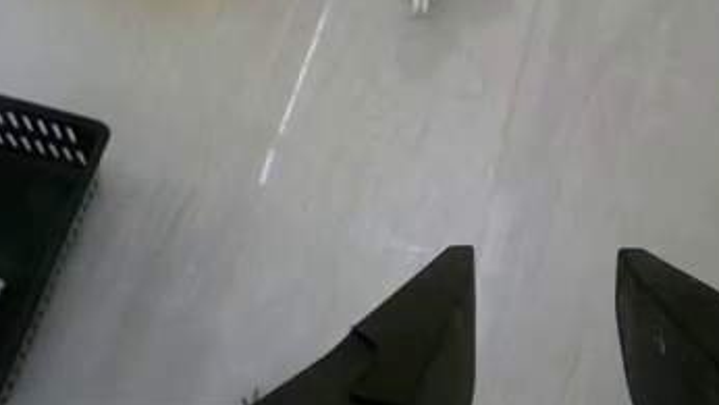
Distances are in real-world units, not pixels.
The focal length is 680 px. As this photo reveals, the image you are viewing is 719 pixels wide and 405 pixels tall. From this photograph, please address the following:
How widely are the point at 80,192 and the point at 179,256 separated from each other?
68 mm

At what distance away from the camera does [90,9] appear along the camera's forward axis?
42.6 cm

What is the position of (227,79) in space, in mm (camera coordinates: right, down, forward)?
(-77, -74, 423)

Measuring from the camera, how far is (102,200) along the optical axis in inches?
15.76

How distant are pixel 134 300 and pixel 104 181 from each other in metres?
0.07

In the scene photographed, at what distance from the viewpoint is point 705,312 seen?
75mm

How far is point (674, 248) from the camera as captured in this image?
0.42 m

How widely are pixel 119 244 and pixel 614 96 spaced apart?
1.052 ft

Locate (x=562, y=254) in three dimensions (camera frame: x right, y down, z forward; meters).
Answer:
(0.127, 0.033, 0.412)

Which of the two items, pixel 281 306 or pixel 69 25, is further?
pixel 69 25

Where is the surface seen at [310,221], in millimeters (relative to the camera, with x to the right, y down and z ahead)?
(-26, 10, 405)

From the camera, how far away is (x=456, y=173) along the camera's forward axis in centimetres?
41.9

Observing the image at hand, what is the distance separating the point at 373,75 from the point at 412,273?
128 mm

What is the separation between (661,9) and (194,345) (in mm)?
387

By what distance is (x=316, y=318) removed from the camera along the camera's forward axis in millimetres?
392

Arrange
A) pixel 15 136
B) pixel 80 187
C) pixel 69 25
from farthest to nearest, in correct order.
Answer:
pixel 69 25, pixel 15 136, pixel 80 187

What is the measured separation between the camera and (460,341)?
0.267ft

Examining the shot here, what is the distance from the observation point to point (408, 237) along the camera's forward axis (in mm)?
407

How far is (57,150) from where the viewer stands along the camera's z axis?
385 mm

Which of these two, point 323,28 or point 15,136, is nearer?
point 15,136

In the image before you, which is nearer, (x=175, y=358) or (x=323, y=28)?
(x=175, y=358)

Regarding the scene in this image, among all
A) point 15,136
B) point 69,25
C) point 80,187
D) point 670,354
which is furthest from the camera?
point 69,25

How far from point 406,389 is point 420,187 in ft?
1.16
